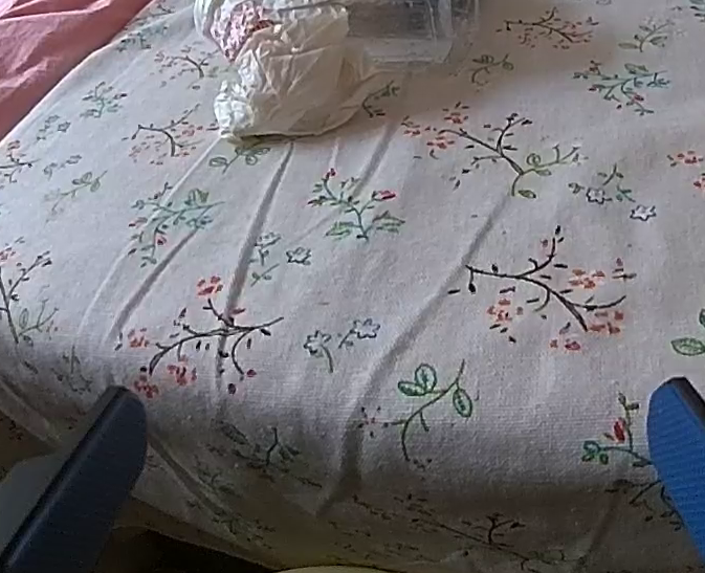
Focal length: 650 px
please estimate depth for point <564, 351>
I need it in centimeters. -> 17.9 centimeters
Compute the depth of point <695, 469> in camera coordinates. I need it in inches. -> 3.6 inches
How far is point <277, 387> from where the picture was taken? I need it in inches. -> 7.8 inches
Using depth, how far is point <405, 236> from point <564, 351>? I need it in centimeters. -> 7.7 centimeters
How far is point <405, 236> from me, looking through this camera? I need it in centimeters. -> 23.3 centimeters
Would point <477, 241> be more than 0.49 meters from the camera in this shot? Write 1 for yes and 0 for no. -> 0
